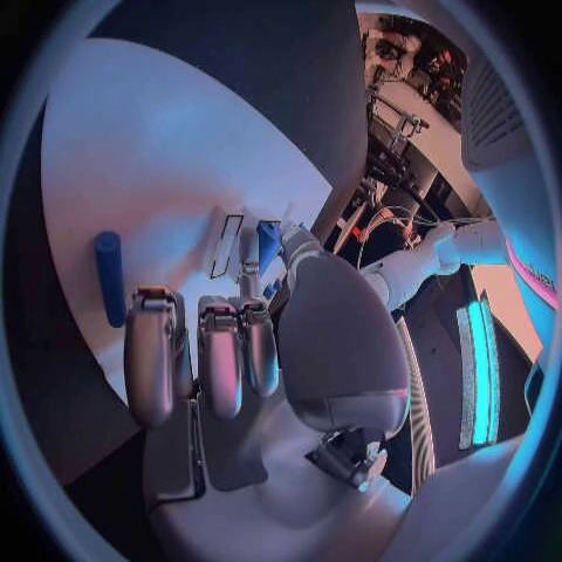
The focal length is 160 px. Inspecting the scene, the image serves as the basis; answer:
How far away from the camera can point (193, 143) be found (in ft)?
0.23

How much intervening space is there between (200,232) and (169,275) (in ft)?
0.12

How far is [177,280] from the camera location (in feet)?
0.39

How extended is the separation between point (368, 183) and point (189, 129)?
1274mm

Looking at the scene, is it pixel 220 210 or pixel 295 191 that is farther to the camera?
pixel 295 191

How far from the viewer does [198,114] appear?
6.1cm

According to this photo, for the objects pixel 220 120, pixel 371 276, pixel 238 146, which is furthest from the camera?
pixel 371 276

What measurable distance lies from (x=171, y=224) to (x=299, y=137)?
13.7cm

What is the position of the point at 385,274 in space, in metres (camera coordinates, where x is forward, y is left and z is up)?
(0.338, -0.267, 0.009)

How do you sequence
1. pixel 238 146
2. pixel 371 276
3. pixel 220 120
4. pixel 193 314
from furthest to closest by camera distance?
pixel 371 276 → pixel 193 314 → pixel 238 146 → pixel 220 120

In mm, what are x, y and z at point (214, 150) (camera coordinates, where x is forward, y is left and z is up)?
(83, 40, 66)

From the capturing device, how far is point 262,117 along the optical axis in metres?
0.09

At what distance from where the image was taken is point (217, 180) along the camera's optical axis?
0.10m

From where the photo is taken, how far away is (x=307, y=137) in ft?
0.48

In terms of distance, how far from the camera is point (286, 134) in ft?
0.40

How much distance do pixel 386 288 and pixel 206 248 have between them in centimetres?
38.4

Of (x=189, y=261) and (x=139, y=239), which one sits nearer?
(x=139, y=239)

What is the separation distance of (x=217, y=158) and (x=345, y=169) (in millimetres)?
342

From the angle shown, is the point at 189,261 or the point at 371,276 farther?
the point at 371,276

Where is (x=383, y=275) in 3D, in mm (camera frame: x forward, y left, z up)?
(339, -261, 6)

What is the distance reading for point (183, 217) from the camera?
0.305ft

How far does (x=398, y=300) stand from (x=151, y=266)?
455 mm

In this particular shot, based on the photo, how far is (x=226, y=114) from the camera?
7.3 cm
